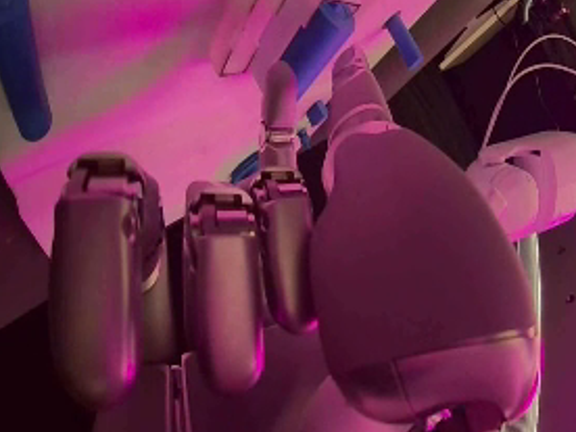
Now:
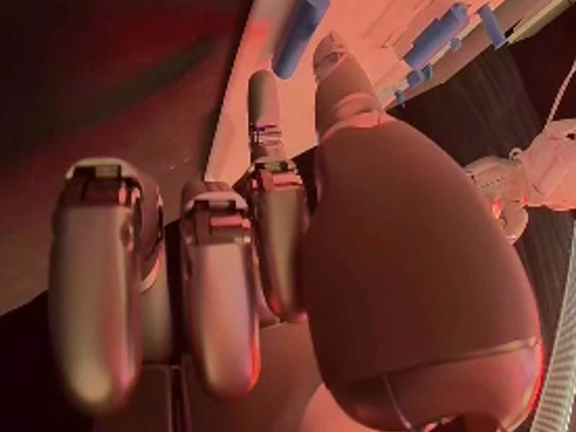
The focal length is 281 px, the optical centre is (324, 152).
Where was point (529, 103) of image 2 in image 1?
[465, 127]
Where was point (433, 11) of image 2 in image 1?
[295, 19]
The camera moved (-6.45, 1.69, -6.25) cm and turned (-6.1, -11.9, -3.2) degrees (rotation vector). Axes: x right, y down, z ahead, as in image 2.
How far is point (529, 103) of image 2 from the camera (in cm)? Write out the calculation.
Same point in image 1: (465, 127)
Lens distortion: too large to triangulate
Depth: about 219.8 cm
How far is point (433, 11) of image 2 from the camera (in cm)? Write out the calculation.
Same point in image 1: (295, 19)
Lens distortion: too large to triangulate
Depth: about 18.9 cm
